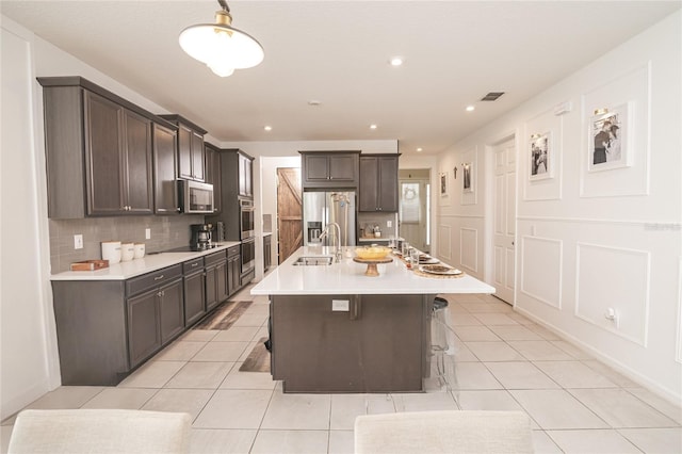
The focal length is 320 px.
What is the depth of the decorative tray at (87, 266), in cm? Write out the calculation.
Endpoints: (70, 266), (109, 264)
Actual span ≈ 31.1 cm
Apparent span = √((109 − 70)² + (266 − 264)²) = 39 px
Distance = focal length × actual span ÷ apparent span = 320 × 31.1 ÷ 39 = 255.2 cm
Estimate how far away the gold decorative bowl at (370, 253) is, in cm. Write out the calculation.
Endpoints: (354, 254), (391, 254)
Actual span ≈ 27.3 cm
Apparent span = 391 − 354 = 37 px
Distance = focal length × actual span ÷ apparent span = 320 × 27.3 ÷ 37 = 236.1 cm
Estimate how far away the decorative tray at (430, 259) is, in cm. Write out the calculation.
Endpoints: (418, 261), (439, 261)
Actual span ≈ 19.1 cm
Apparent span = 439 − 418 = 21 px
Distance = focal length × actual span ÷ apparent span = 320 × 19.1 ÷ 21 = 291.0 cm
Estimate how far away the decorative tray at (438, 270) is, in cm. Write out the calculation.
Endpoints: (419, 269), (462, 271)
Actual span ≈ 33.0 cm
Apparent span = √((462 − 419)² + (271 − 269)²) = 43 px
Distance = focal length × actual span ÷ apparent span = 320 × 33.0 ÷ 43 = 245.6 cm
